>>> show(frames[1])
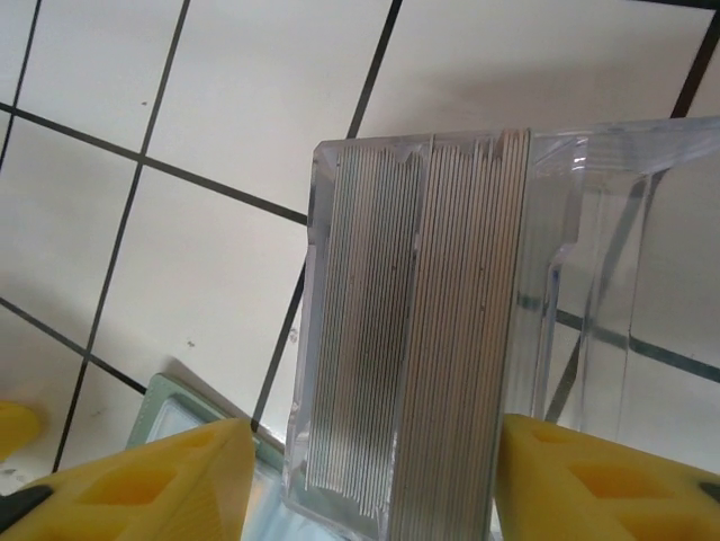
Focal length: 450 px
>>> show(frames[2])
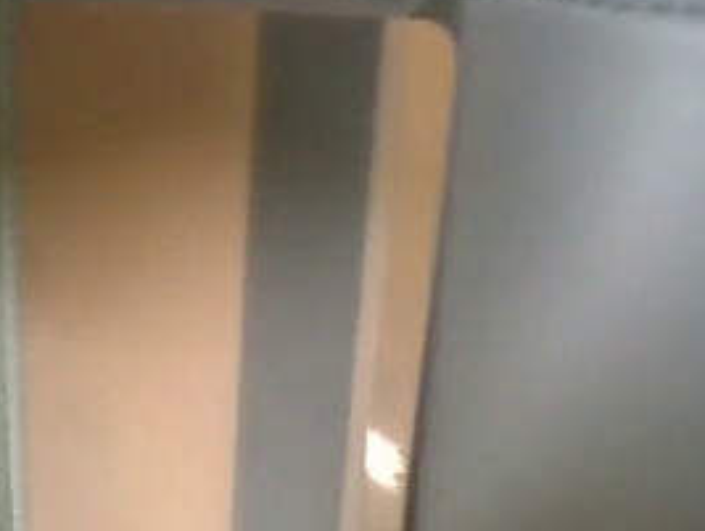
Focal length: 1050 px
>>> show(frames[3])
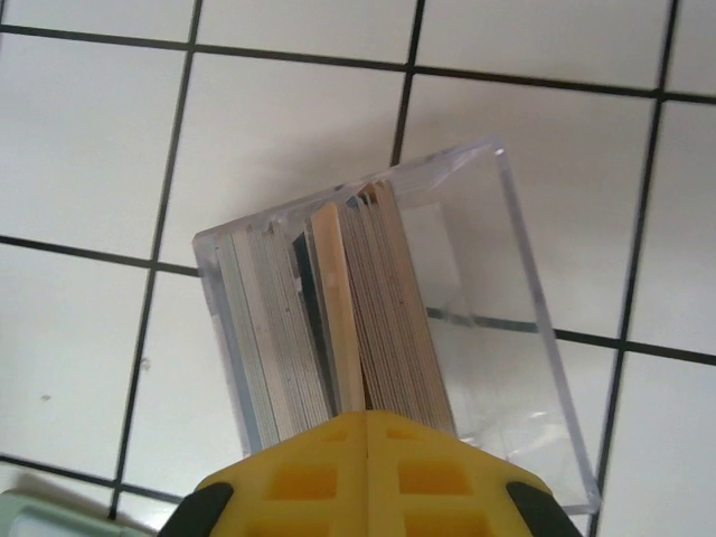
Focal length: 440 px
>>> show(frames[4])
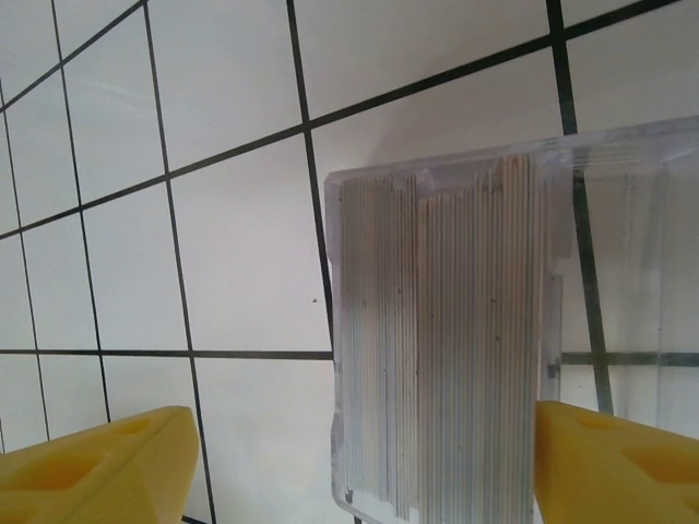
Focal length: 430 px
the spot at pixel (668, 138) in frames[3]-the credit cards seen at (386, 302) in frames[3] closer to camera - the credit cards seen at (386, 302) in frames[3]
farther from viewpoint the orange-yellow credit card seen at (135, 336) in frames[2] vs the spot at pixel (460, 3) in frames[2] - the orange-yellow credit card seen at (135, 336) in frames[2]
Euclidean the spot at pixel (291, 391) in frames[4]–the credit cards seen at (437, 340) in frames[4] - 12 cm
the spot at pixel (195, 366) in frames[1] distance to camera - 19 cm
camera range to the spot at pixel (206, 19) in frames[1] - 19 cm
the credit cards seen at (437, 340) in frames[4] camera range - 10 cm
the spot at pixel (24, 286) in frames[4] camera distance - 35 cm
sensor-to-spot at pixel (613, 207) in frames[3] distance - 17 cm
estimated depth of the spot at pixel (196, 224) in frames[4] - 23 cm
